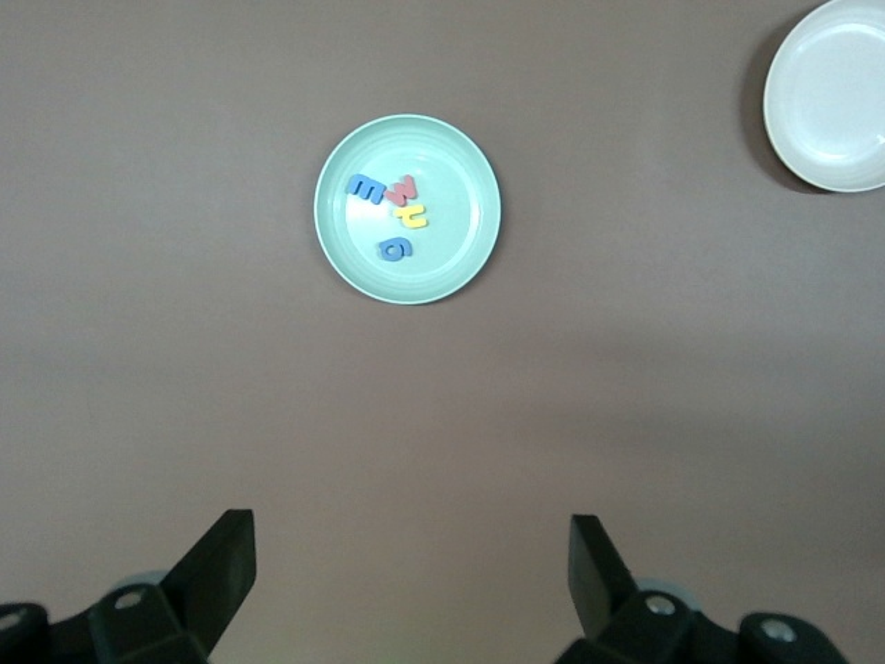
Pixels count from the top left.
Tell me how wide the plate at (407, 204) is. I'd estimate 19.9 centimetres.
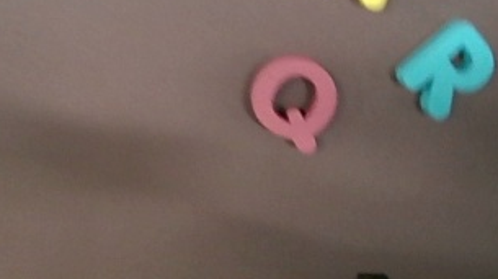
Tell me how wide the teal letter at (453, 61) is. I'd estimate 3.2 centimetres.
